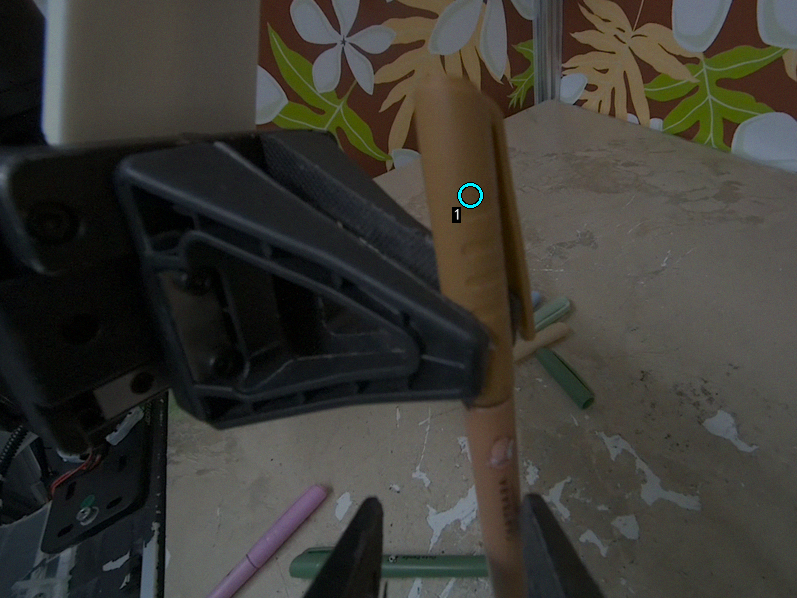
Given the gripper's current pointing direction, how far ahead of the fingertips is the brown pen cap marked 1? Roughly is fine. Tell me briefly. The brown pen cap marked 1: 5 mm.
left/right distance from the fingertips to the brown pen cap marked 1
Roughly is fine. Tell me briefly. 5 mm right.
